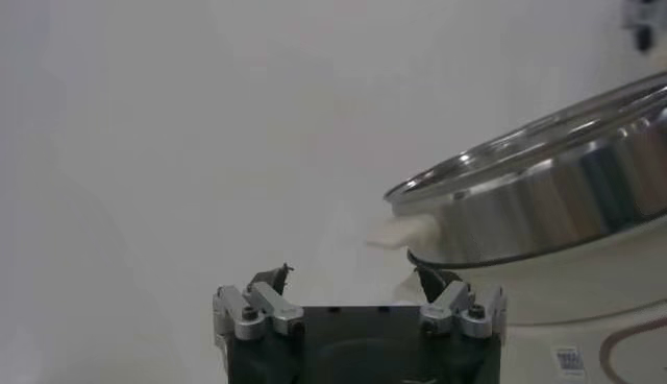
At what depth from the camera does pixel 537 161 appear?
225 millimetres

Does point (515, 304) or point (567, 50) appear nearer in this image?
point (515, 304)

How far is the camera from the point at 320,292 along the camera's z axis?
25.16 inches

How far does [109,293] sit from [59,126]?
0.284 meters

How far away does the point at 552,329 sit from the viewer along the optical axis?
23.9 cm

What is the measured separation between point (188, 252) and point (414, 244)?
45.0cm

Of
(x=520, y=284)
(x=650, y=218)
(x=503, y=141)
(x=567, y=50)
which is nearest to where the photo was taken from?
(x=650, y=218)

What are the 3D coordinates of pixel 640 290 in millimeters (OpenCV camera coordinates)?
(196, 62, 217)

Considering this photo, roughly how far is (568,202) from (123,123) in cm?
62.0

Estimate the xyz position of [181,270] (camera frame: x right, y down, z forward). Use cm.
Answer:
(-26.6, 13.4, 59.3)

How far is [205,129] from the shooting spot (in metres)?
0.590

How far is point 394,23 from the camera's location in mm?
651

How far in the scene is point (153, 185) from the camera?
1.894ft

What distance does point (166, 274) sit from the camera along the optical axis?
58.8 cm

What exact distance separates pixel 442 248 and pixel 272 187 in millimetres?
395

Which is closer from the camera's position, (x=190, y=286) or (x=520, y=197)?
(x=520, y=197)

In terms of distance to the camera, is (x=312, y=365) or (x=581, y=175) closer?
(x=312, y=365)

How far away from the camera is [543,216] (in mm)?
228

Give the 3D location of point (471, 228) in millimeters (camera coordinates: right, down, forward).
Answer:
(103, 26, 258)

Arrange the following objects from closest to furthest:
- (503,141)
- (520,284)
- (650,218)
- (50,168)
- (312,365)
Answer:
(312,365) < (650,218) < (520,284) < (503,141) < (50,168)

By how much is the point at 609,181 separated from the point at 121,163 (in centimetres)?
63.6

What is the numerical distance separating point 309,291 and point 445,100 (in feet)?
1.483

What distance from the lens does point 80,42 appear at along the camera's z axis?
0.543 metres
